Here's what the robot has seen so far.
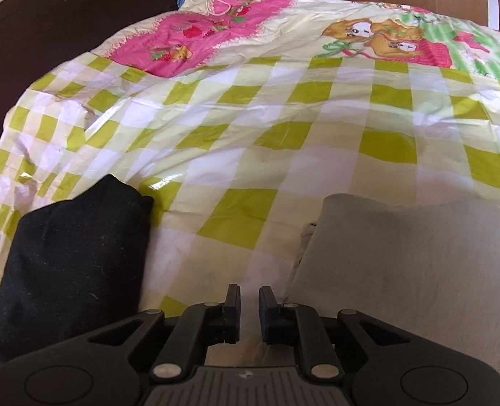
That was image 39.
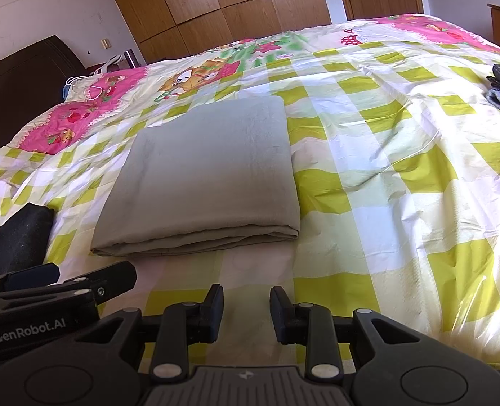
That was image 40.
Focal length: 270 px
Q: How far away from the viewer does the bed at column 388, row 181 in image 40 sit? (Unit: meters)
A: 0.214 meters
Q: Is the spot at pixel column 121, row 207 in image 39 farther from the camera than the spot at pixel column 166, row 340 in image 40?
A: yep
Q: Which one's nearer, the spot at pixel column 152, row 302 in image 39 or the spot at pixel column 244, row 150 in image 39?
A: the spot at pixel column 152, row 302 in image 39
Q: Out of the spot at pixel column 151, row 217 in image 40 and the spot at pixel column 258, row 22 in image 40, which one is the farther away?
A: the spot at pixel column 258, row 22 in image 40
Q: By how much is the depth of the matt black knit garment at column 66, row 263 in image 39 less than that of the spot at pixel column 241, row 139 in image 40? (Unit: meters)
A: 0.080 meters
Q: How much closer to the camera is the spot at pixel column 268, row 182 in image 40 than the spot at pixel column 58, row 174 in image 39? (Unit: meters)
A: 0.183 meters
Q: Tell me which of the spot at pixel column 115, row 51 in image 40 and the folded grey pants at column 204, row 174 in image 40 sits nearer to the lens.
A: the folded grey pants at column 204, row 174 in image 40
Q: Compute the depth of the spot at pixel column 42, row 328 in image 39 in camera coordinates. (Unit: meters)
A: 0.163 meters
